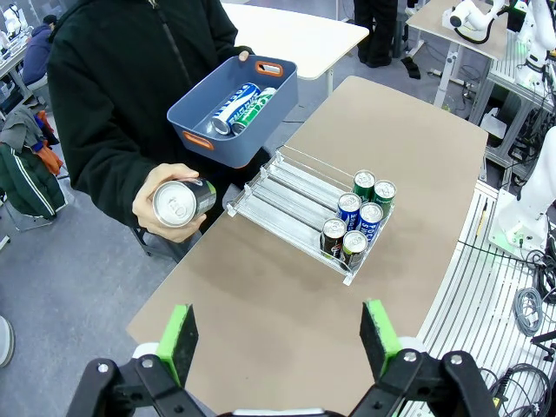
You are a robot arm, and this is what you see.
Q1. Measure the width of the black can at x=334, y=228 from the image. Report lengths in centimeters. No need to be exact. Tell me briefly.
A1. It measures about 5 centimeters.

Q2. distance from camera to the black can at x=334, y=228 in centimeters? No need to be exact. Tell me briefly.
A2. Looks like 66 centimeters.

